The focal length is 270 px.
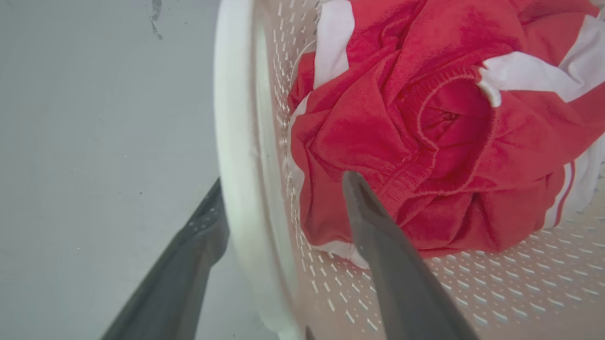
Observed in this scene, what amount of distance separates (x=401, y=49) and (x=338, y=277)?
0.514 ft

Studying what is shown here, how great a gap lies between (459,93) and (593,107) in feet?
0.31

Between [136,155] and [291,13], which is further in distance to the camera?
[136,155]

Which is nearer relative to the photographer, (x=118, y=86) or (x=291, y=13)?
(x=291, y=13)

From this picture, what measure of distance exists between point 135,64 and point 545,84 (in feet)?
1.04

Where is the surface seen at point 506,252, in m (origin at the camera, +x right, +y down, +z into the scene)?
(0.162, 0.066, 0.214)

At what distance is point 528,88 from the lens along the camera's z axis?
179mm

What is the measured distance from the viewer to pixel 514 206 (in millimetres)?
201

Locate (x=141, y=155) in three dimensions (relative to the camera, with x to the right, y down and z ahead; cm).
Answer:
(-14.2, -1.2, 23.3)

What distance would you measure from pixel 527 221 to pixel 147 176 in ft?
1.02

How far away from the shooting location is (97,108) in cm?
23.1

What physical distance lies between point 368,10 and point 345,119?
0.08m

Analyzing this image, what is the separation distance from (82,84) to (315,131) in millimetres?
213

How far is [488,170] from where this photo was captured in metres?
0.19

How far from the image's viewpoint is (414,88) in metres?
0.18

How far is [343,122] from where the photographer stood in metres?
0.19

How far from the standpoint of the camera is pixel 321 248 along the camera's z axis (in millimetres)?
193

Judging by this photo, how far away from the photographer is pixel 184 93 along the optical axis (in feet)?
0.74

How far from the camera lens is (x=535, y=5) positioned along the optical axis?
7.19 inches

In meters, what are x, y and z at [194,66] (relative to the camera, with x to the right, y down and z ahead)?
(-0.092, -0.088, 0.224)

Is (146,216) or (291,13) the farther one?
(146,216)
